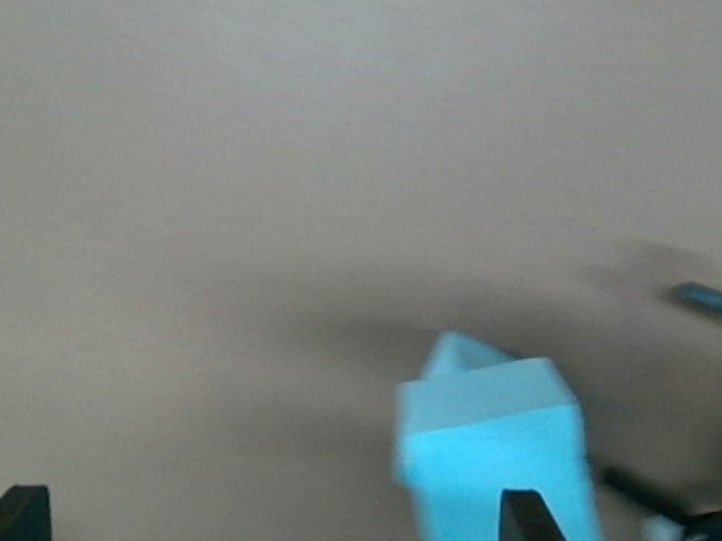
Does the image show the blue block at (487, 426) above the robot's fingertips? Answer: yes
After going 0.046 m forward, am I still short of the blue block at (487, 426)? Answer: yes
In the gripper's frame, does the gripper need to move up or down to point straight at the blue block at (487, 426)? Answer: down
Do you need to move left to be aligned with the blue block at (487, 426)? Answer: no
